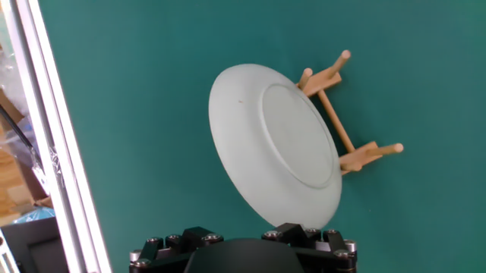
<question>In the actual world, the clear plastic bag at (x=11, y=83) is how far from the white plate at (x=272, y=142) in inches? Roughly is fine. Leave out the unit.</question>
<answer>37</answer>
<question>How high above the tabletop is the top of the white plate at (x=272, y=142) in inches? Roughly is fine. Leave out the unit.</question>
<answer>7</answer>
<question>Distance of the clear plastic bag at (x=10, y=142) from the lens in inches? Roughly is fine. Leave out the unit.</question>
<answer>35</answer>
